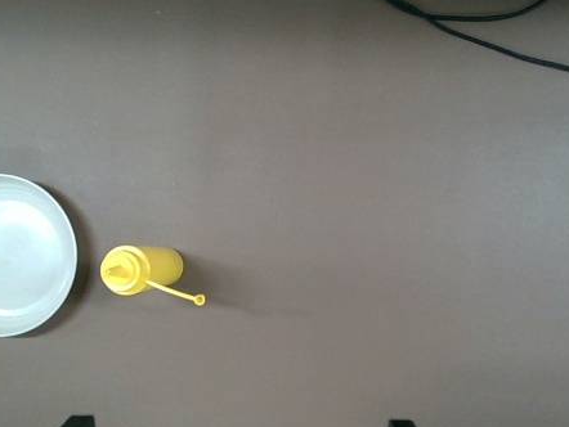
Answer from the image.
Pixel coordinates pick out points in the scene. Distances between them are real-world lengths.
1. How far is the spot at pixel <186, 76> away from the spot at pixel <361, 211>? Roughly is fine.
Straight line: 27 centimeters.
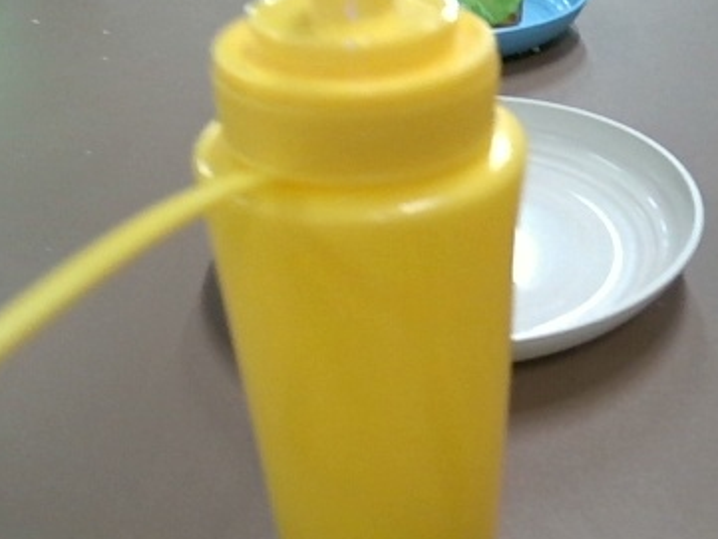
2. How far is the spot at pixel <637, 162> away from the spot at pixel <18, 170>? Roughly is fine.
Straight line: 32 centimeters.
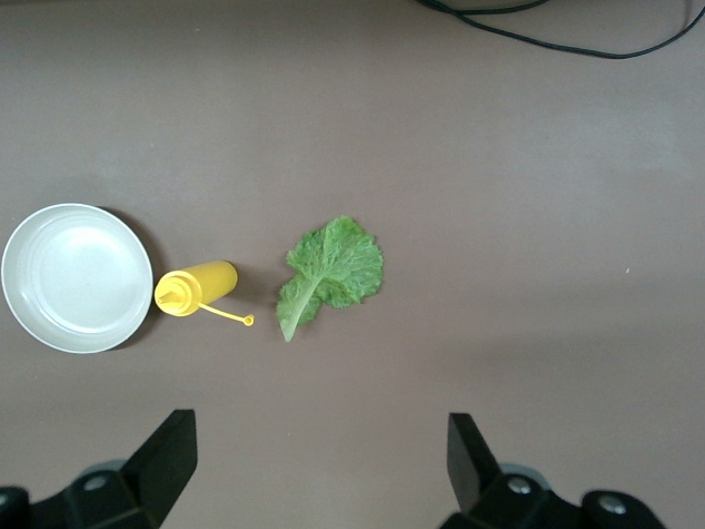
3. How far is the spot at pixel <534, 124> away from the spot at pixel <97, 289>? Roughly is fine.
Straight line: 62 centimeters.
